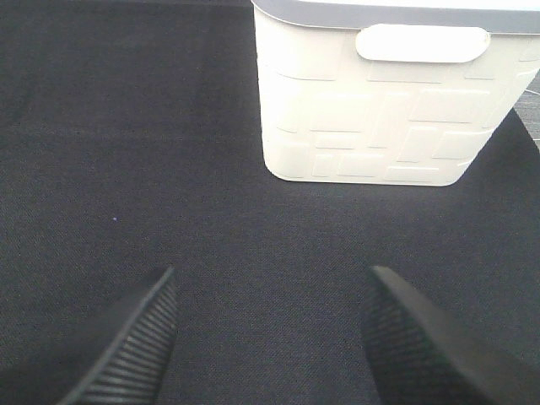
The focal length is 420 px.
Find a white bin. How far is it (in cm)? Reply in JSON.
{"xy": [380, 92], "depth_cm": 33.8}
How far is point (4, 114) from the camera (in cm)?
49.8
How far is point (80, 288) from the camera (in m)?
0.365
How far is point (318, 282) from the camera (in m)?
0.376
